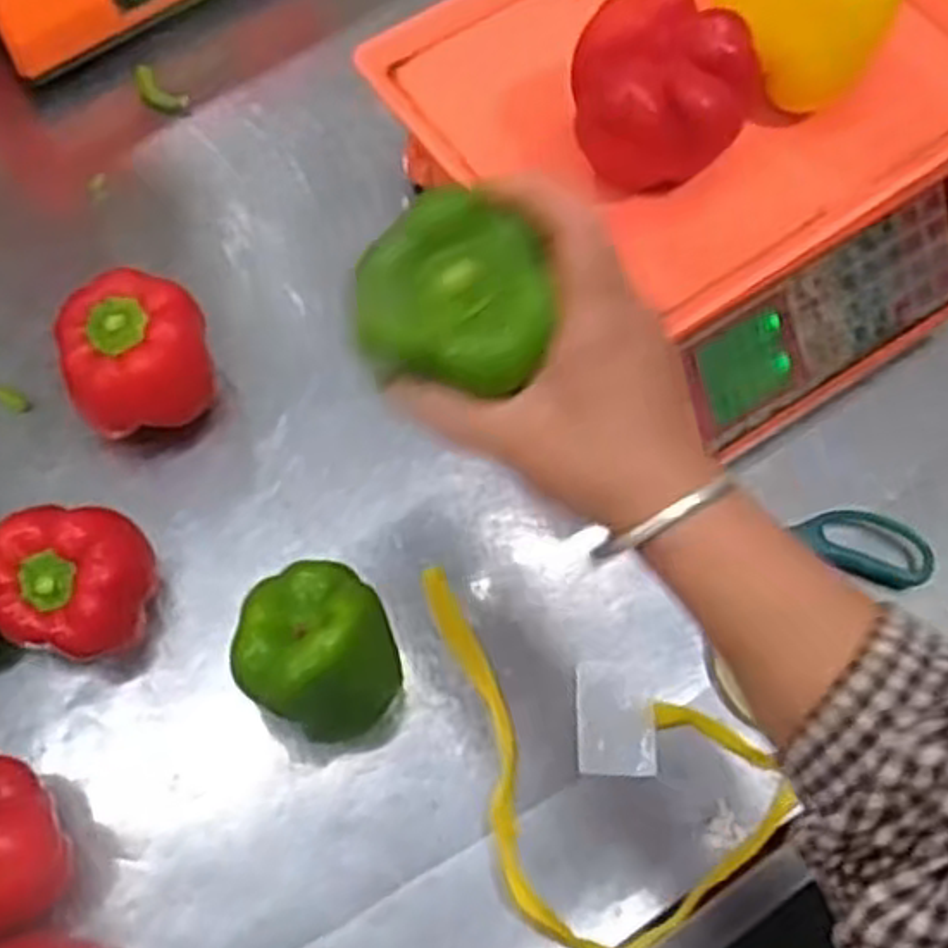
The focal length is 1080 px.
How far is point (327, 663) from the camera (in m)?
0.50
